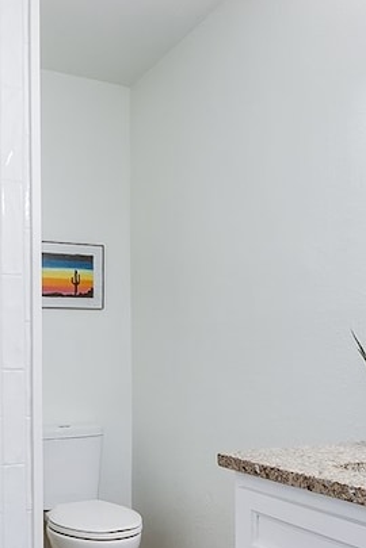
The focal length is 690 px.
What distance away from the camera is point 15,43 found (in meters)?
2.23

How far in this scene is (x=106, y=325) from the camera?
10.7ft

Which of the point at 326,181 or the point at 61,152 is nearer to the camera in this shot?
the point at 326,181

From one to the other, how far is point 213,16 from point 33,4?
0.77m

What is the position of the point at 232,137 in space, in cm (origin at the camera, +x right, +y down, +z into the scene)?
(17, -49, 259)

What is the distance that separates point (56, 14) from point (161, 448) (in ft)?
5.99

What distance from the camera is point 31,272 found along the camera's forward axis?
7.17 ft

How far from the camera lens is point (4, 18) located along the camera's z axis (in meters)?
2.22

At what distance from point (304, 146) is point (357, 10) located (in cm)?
40

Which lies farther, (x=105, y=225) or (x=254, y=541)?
(x=105, y=225)

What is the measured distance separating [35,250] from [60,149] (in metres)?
1.13

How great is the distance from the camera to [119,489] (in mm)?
3205

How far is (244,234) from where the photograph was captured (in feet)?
8.17

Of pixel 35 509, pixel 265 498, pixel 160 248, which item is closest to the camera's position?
pixel 265 498

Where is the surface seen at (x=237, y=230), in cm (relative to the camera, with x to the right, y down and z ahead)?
(19, -15, 253)

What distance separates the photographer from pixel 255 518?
56.5 inches

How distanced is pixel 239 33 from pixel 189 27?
360mm

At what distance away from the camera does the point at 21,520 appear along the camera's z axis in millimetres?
2078

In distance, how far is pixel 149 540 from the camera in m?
3.04

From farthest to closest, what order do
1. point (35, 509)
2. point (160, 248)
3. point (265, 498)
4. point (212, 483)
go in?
point (160, 248)
point (212, 483)
point (35, 509)
point (265, 498)

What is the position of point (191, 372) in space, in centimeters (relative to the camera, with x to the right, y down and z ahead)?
(3, 40, 278)

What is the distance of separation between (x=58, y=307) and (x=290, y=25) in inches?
60.5

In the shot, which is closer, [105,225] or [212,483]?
[212,483]
